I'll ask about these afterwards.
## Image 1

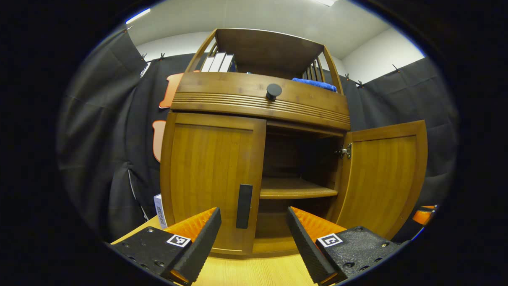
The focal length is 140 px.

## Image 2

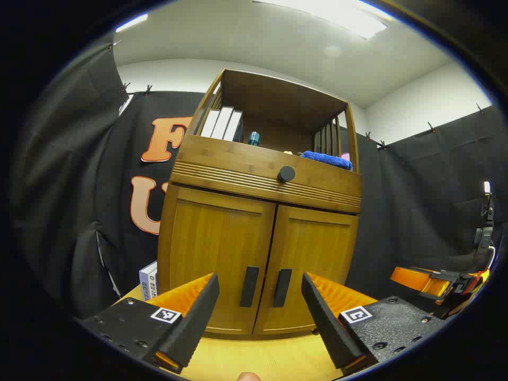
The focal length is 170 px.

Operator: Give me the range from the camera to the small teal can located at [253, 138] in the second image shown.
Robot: About 71.4 cm.
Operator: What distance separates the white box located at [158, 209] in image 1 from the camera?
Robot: About 39.1 cm.
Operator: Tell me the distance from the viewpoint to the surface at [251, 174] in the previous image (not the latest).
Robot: It's about 31.9 cm away.
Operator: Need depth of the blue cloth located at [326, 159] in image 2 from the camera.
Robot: I'd say 48.6 cm.
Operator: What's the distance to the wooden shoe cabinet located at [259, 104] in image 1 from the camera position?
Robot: That's 33.0 cm.
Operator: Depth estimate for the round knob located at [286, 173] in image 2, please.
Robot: 39.1 cm from the camera.
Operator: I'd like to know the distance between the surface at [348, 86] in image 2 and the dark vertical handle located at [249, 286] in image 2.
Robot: Around 252.8 cm, point to point.
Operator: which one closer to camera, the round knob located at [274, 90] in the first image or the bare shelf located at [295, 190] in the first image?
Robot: Going with the round knob.
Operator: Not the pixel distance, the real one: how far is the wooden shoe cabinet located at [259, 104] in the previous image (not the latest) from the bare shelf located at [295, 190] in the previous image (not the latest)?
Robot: The distance is about 31.4 cm.
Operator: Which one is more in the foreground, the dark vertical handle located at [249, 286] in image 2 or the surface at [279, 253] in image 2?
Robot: The dark vertical handle located at [249, 286] in image 2, it seems.
